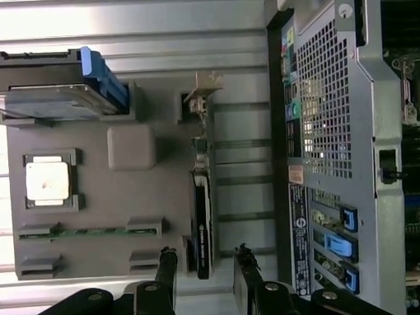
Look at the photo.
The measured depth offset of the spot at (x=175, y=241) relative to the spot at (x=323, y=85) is 0.091 metres.
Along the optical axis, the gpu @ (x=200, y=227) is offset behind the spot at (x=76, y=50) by 0.081 metres.
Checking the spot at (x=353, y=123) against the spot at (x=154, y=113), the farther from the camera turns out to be the spot at (x=154, y=113).
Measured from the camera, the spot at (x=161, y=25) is 0.345 metres away.
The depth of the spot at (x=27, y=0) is 0.334 metres.
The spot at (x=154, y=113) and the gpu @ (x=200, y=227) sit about 0.136 metres from each other.
